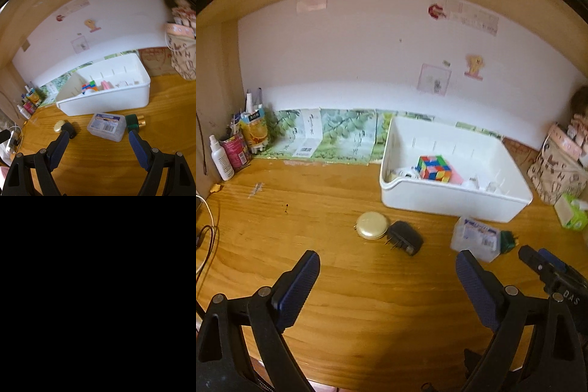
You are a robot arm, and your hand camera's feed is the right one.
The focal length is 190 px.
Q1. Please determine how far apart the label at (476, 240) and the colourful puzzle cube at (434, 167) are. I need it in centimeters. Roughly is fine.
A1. 16 centimeters

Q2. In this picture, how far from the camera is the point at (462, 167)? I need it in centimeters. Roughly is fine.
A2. 47 centimeters

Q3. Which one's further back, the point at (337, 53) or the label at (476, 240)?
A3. the point at (337, 53)

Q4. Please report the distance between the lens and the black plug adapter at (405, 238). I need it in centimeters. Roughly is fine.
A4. 29 centimeters

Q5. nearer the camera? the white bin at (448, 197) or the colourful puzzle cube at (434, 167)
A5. the white bin

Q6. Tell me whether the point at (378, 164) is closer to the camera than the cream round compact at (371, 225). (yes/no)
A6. no

